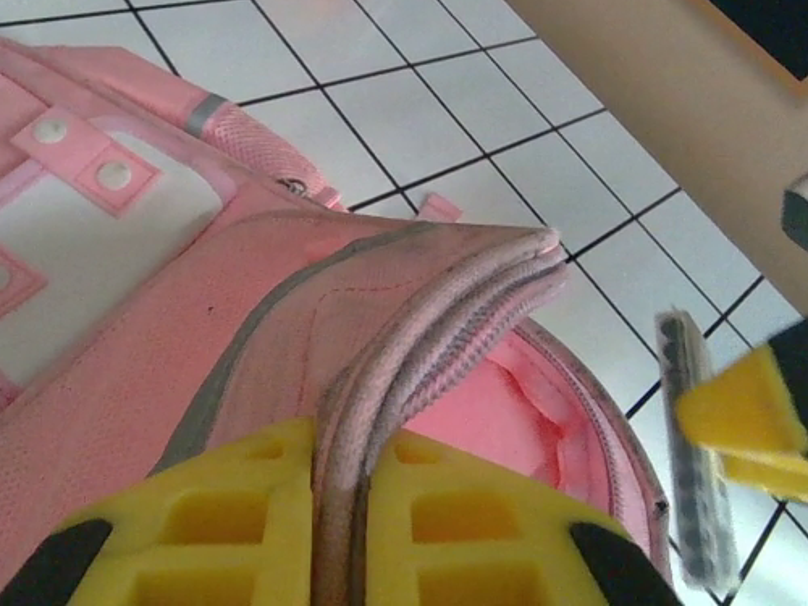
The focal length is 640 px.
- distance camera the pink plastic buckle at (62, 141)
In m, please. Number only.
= 0.253
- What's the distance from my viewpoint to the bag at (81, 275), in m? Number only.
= 0.223
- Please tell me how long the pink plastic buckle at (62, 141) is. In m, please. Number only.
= 0.054
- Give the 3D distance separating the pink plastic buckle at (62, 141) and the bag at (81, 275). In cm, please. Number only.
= 6.2
